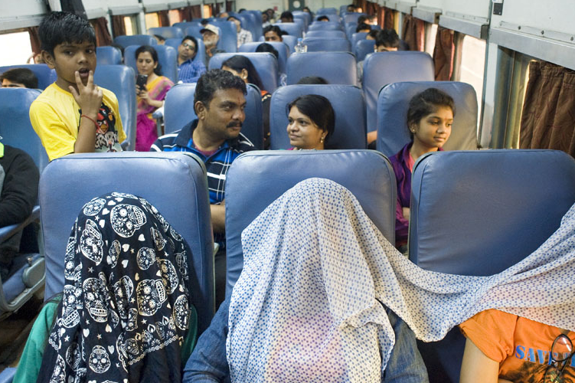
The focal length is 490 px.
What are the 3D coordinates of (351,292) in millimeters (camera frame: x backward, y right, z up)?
(-1355, 177, -280)

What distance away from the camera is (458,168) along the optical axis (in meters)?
1.52

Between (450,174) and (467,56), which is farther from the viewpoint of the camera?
(467,56)

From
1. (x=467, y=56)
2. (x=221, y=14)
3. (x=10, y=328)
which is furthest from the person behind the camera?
(x=221, y=14)

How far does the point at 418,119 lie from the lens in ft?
8.46

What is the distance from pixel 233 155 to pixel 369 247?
1.11 metres

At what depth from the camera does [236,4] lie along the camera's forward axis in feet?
65.0

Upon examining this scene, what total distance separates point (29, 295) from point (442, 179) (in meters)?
1.87

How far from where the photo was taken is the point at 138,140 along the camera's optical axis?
4081 mm

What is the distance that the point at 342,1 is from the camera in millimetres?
20435

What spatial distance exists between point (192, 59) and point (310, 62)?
79.6 inches

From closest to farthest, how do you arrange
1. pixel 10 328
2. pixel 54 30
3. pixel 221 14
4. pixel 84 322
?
1. pixel 84 322
2. pixel 54 30
3. pixel 10 328
4. pixel 221 14

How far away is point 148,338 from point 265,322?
1.07 ft

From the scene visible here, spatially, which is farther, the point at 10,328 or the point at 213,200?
the point at 10,328

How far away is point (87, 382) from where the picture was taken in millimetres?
1321

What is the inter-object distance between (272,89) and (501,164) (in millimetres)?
3199

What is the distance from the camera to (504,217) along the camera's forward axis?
152 cm

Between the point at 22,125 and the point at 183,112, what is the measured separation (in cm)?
86

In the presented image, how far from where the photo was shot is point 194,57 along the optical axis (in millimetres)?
5806

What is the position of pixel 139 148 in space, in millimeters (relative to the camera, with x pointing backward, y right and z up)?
(-4055, -1193, 344)

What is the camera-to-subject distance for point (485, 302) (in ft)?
4.53

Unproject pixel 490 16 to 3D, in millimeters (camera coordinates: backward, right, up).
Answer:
(-3378, 1426, 1230)
